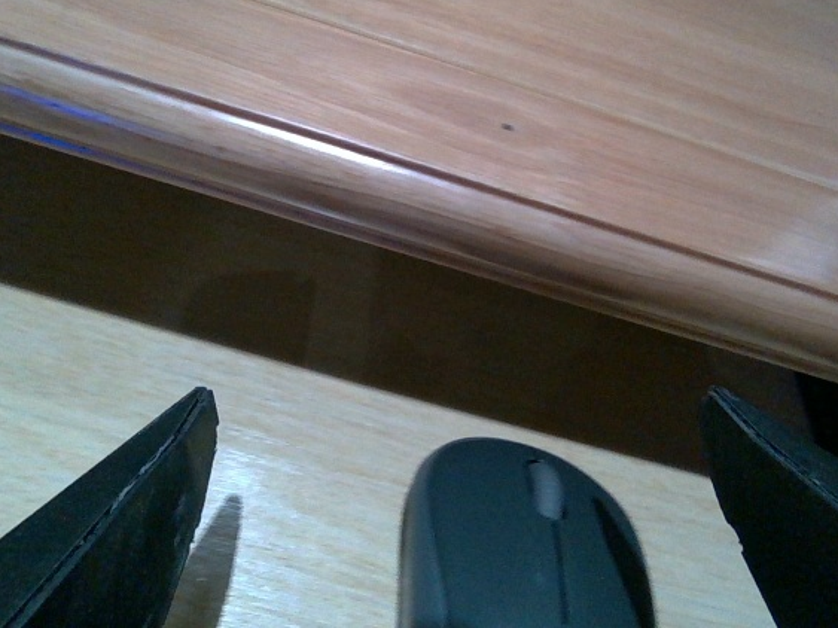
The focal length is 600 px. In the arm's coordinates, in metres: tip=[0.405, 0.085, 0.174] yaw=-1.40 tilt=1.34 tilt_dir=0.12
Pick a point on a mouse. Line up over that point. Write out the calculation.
Mouse: pixel (523, 540)
Going straight down, the gripper lands at: (366, 564)
Error right in the picture ≈ 0.029 m
Error up in the picture ≈ -0.003 m
Picture right, in the arm's axes = (cos(yaw), sin(yaw)) = (cos(-1.40), sin(-1.40)) = (0.170, -0.985)
Picture up, in the arm's axes = (-sin(yaw), cos(yaw)) = (0.985, 0.170)
Move = error right × picture right + error up × picture up = 0.029 × (0.170, -0.985) + (-0.003) × (0.985, 0.170) = (0.002, -0.029) m
New position = tip + move = (0.405, 0.085) + (0.002, -0.029) = (0.407, 0.056) m
Length of the move = √(0.002² + (-0.029)²) = 0.029 m
Lined up already (within 0.02 m)? 0.029 ≥ 0.02, so no
